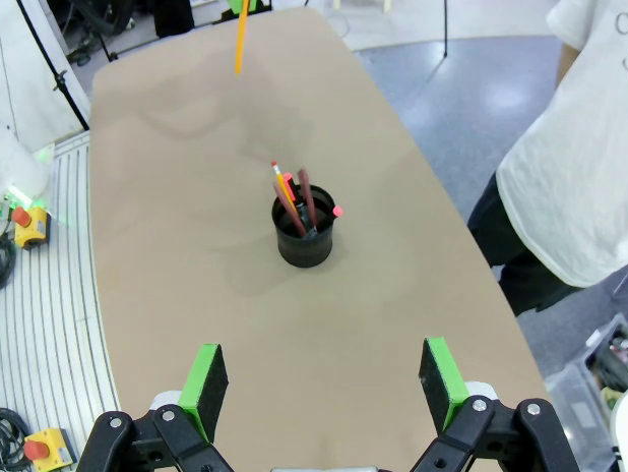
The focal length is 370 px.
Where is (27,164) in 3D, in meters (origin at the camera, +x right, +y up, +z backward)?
(-0.698, 0.180, -0.698)

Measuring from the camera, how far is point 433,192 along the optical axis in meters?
0.597

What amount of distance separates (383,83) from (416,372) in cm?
192.9

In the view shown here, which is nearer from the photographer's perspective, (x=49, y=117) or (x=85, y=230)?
(x=85, y=230)

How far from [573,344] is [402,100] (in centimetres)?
158.2

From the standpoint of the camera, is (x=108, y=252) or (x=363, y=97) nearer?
(x=108, y=252)

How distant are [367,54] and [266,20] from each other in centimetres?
154.9

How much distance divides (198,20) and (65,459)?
274.9cm

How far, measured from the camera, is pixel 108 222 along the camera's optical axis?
1.893 feet

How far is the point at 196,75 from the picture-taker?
2.408 ft

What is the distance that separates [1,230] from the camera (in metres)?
0.665

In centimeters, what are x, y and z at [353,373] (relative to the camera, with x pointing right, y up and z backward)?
(5.3, -18.6, -47.3)

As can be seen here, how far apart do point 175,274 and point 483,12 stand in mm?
3236

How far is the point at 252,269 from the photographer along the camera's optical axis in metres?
0.541

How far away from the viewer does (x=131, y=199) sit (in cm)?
59.6

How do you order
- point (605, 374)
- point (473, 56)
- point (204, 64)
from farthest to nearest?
1. point (473, 56)
2. point (605, 374)
3. point (204, 64)

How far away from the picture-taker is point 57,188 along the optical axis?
77.4 cm

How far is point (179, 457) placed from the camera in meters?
0.078

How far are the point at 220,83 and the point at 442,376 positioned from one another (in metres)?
0.754

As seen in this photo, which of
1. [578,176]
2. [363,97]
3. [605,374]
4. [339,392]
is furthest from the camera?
[605,374]

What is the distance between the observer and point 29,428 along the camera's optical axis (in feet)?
1.724

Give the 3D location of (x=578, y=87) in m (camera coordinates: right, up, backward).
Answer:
(0.419, 0.239, -0.445)

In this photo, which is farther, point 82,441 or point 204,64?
point 204,64
